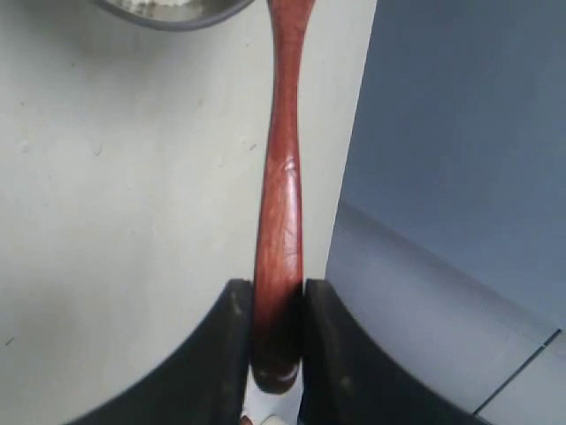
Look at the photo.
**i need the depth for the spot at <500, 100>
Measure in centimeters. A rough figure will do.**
65

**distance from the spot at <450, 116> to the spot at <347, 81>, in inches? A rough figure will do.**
13

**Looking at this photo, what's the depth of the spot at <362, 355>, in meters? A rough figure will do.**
0.08

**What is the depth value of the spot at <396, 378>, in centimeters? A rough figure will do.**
7

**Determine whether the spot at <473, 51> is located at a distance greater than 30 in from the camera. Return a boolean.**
false

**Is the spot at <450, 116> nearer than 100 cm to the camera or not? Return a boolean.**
true

